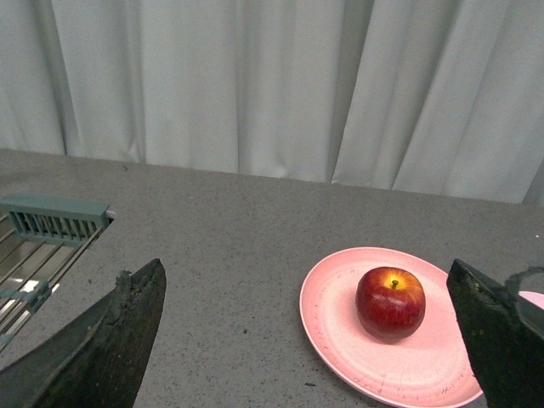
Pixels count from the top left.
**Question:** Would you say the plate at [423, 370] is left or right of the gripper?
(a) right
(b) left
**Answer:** a

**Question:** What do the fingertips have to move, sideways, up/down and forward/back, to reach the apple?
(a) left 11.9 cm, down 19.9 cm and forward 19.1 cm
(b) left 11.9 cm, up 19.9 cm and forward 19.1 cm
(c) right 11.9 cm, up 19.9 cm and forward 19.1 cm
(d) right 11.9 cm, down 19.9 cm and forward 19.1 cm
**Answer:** d

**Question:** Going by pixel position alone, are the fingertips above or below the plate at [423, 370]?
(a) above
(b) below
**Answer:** a

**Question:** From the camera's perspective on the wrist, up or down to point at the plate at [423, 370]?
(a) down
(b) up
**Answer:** a

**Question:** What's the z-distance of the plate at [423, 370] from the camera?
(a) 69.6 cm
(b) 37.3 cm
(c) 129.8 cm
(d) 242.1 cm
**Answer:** b

